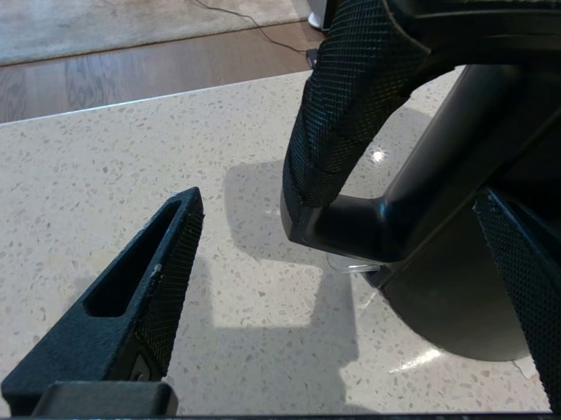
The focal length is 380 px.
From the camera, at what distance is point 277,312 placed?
0.22 meters

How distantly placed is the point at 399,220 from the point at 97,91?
61.30 inches

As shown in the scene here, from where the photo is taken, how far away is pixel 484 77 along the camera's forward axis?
10.2cm

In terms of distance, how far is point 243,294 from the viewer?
0.735ft

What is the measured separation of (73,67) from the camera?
150.5cm

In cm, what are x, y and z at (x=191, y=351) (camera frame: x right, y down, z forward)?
(-4.8, 7.7, 20.8)

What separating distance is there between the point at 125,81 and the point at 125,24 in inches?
12.99

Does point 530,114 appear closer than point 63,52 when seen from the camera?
Yes

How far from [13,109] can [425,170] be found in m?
1.65

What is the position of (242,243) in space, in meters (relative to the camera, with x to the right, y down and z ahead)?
(-0.023, 0.021, 0.239)

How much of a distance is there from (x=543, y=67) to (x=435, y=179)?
4.6cm

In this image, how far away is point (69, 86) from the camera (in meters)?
1.46

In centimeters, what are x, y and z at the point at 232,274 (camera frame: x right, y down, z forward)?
(-2.8, 3.9, 23.0)

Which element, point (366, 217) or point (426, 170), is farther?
point (366, 217)

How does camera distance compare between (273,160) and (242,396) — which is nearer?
(242,396)

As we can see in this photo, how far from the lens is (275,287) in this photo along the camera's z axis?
0.23m

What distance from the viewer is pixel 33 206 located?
0.812 feet

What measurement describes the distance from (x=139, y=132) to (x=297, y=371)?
19.2cm

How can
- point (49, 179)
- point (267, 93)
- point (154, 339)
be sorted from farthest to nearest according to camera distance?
point (267, 93) → point (49, 179) → point (154, 339)

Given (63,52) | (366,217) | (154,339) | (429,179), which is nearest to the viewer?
(154,339)

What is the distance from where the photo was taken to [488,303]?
0.16 meters

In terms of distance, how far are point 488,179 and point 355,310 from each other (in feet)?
0.43

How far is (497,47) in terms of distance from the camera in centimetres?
8.4
